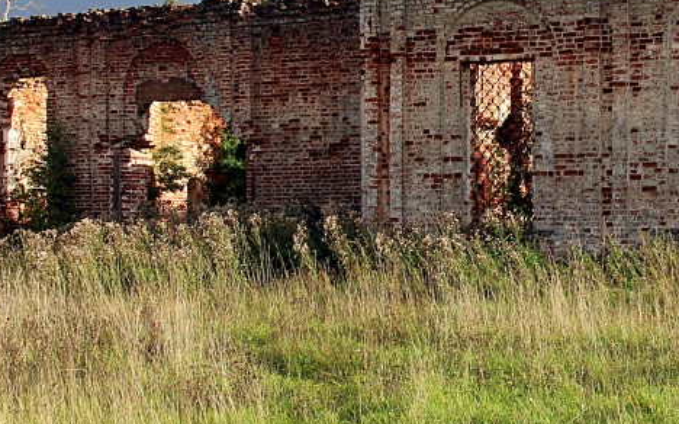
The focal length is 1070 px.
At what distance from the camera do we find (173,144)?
745 inches

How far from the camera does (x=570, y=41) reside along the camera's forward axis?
1344 centimetres

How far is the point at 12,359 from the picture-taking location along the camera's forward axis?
8.08 metres

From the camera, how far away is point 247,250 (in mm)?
13081

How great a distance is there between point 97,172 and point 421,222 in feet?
22.1

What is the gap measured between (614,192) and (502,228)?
1496mm

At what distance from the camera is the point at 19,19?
19.8 meters

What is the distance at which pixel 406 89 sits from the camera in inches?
578

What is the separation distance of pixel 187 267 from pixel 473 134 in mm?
4349

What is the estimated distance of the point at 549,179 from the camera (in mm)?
13665

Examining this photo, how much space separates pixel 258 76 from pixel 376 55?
9.41 ft

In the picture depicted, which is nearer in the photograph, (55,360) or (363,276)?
(55,360)

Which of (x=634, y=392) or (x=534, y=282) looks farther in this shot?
(x=534, y=282)

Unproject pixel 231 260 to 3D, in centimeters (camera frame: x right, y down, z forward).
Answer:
(-121, 53, 1265)

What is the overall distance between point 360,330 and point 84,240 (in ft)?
17.5

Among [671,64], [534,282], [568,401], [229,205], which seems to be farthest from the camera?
[229,205]

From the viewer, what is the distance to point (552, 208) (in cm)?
1365

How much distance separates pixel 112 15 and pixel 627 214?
9.75 meters

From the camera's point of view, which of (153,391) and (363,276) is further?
(363,276)

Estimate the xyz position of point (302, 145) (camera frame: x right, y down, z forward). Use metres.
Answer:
(-0.56, -1.03, 16.77)

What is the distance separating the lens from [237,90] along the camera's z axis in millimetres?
17362

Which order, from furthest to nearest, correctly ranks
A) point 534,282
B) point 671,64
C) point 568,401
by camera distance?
1. point 671,64
2. point 534,282
3. point 568,401

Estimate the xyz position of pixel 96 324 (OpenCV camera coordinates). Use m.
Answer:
(-1.92, 0.88, 9.14)
